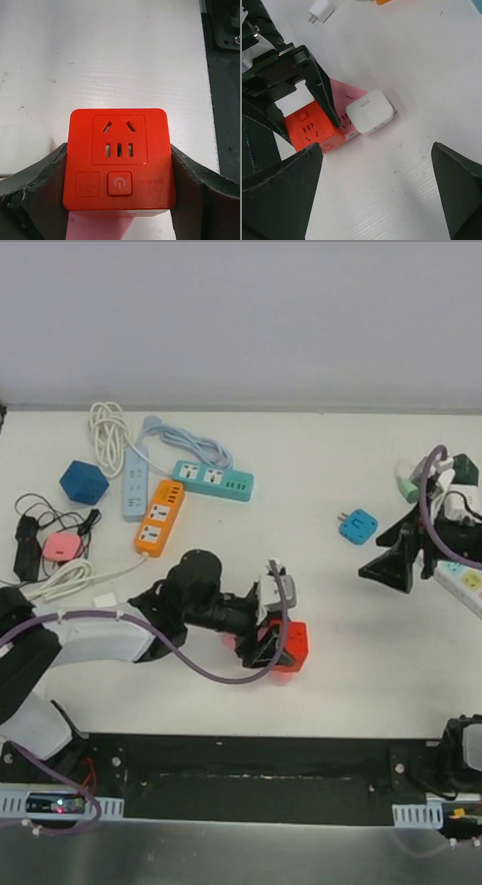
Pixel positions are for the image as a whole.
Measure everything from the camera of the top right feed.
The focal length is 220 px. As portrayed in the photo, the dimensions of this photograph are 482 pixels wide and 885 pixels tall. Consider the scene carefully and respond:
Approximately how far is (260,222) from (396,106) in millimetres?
314

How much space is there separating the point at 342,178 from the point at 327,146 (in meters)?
0.082

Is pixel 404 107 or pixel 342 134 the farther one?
pixel 404 107

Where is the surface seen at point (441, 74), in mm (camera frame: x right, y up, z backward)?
(135, 77, -356)

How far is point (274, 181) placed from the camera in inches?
3.40

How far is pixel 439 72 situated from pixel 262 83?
27.0 centimetres

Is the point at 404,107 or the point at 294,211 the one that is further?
the point at 404,107

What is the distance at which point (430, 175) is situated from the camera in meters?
0.313

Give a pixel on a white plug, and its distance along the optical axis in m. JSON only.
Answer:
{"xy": [370, 110], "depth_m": 0.330}

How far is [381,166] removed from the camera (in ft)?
1.136

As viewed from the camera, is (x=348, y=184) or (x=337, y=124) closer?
(x=337, y=124)

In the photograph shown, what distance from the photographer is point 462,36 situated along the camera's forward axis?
1.195ft

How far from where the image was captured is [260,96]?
292mm

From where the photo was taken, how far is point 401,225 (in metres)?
0.307

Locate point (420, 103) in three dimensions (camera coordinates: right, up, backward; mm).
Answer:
(98, 28, -355)

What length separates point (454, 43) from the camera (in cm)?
36.6

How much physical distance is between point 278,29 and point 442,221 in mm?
559

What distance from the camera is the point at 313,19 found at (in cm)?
52.3
